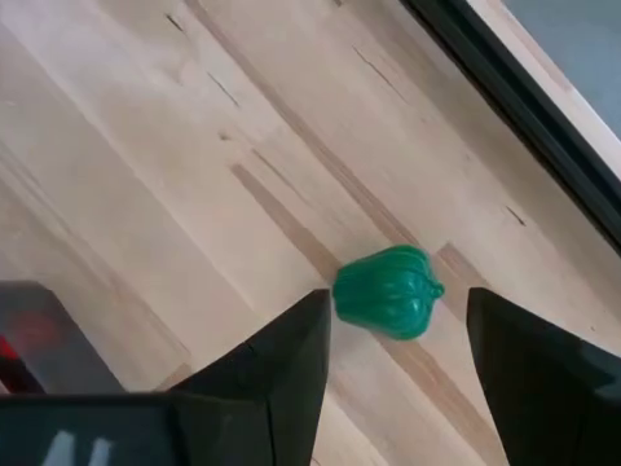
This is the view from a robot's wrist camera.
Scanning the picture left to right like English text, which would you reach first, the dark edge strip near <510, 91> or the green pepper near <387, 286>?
the green pepper
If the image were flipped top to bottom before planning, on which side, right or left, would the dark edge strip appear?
right
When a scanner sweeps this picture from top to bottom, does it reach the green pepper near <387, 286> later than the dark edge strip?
yes
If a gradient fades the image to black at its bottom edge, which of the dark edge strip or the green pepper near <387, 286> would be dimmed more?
the green pepper
